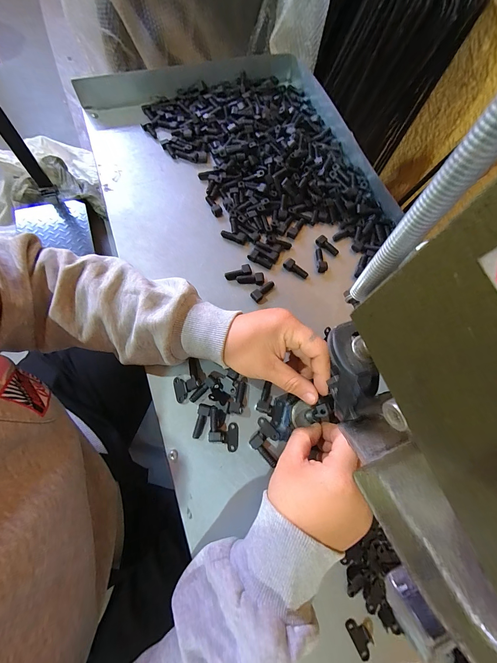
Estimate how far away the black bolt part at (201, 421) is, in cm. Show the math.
Endpoints: (205, 403), (197, 439)
Physical size ≈ 3.9 cm
Apparent size = sqrt((205 - 197)^2 + (439 - 403)^2) = 37 px
Focal length ≈ 270 px
Distance from the camera = focal length * physical size / apparent size = 270 * 3.9 / 37 = 28.5 cm
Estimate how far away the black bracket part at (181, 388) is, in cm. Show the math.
Endpoints: (177, 377), (182, 403)
Physical size ≈ 3.1 cm
Apparent size = sqrt((182 - 177)^2 + (403 - 377)^2) = 26 px
Distance from the camera = focal length * physical size / apparent size = 270 * 3.1 / 26 = 32.2 cm
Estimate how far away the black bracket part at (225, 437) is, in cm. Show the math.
Endpoints: (232, 422), (231, 452)
Physical size ≈ 3.2 cm
Apparent size = sqrt((232 - 231)^2 + (452 - 422)^2) = 30 px
Distance from the camera = focal length * physical size / apparent size = 270 * 3.2 / 30 = 28.8 cm
